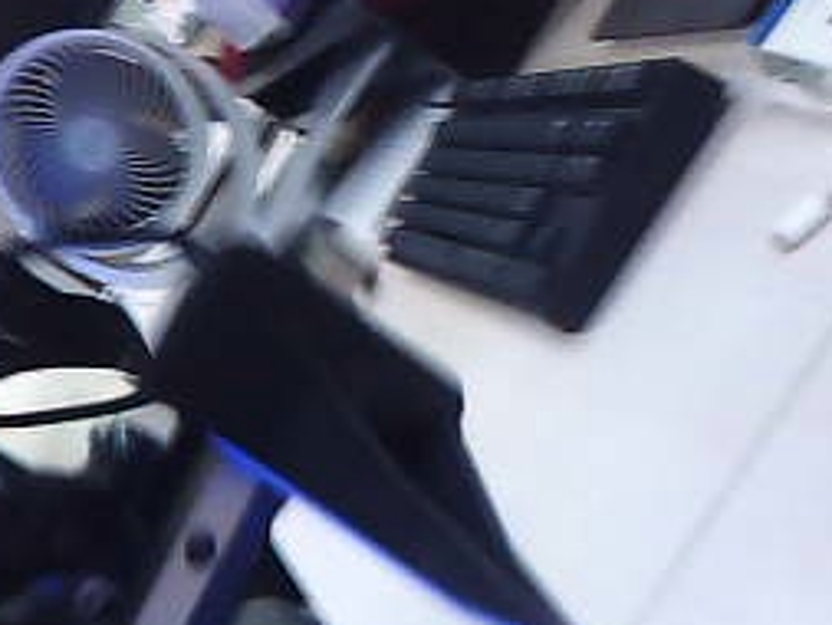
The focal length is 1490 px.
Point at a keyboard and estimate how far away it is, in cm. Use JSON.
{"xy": [544, 179], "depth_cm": 76.9}
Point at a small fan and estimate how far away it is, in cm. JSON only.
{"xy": [120, 152], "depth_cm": 136.7}
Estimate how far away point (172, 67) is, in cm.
137.1
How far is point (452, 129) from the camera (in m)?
0.969
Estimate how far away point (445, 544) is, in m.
0.203
